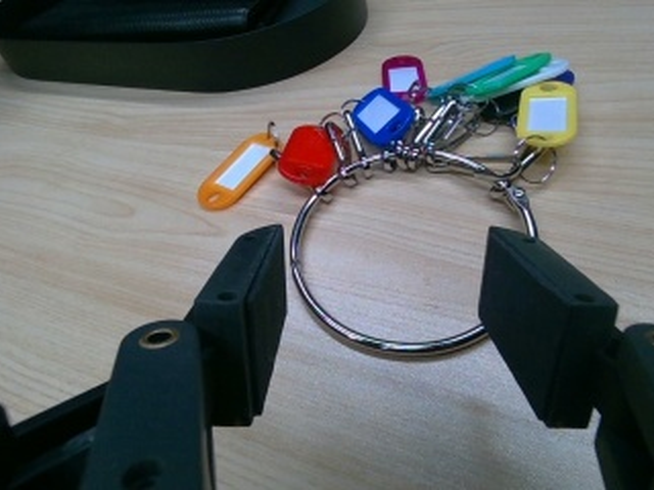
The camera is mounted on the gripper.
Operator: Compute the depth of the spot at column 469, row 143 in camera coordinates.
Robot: The spot at column 469, row 143 sits about 187 mm away.
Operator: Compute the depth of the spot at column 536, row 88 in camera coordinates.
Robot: The spot at column 536, row 88 sits about 184 mm away.
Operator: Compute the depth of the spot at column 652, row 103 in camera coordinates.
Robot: The spot at column 652, row 103 sits about 182 mm away.
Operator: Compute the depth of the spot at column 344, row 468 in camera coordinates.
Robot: The spot at column 344, row 468 sits about 115 mm away.
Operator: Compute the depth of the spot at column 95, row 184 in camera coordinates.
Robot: The spot at column 95, row 184 sits about 222 mm away.
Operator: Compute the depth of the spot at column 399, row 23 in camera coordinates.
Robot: The spot at column 399, row 23 sits about 274 mm away.
